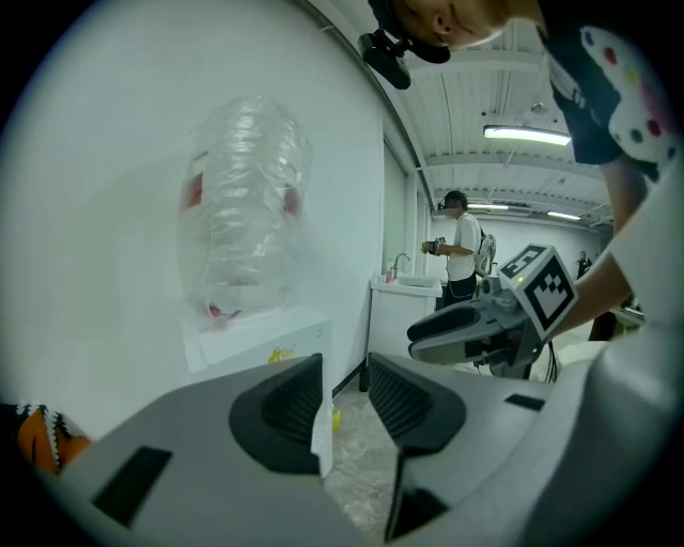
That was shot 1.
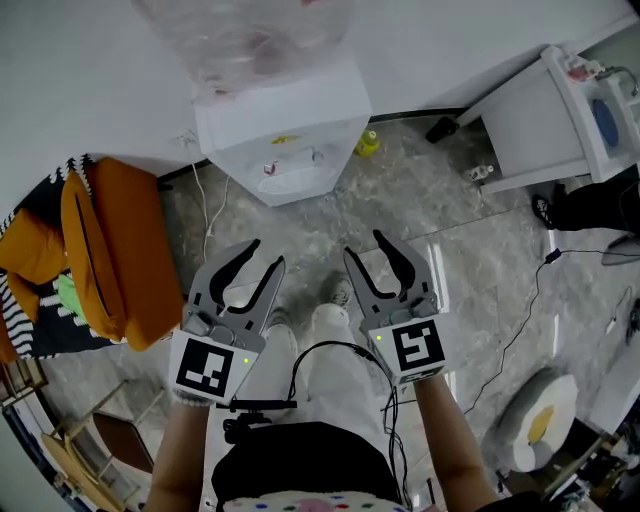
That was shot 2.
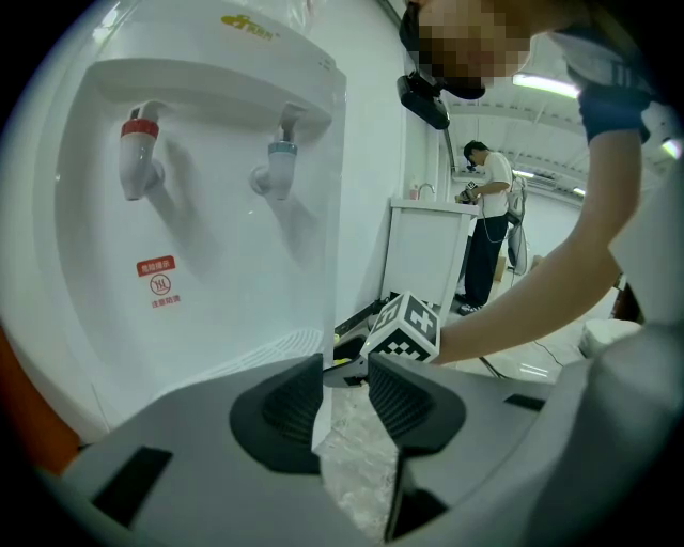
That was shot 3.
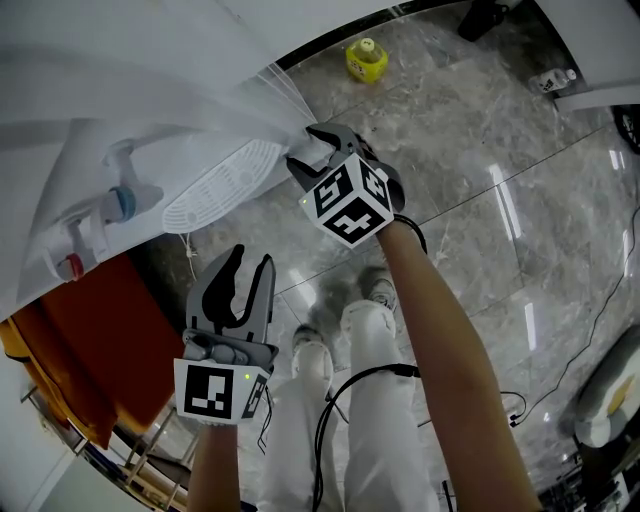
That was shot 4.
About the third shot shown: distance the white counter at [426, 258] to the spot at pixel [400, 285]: 25 centimeters
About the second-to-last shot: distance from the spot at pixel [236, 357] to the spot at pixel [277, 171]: 21 centimeters
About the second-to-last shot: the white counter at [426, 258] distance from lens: 91 centimeters
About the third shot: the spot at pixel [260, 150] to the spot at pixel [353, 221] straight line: 61 centimeters
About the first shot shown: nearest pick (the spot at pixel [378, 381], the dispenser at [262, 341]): the spot at pixel [378, 381]
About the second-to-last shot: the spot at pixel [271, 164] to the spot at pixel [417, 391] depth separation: 5 centimeters
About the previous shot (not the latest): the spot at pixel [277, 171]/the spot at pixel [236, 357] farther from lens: the spot at pixel [236, 357]
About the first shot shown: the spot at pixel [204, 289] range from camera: 23 centimeters
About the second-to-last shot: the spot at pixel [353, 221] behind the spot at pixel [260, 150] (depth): 58 centimeters
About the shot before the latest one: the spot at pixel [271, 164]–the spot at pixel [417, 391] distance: 18 centimeters
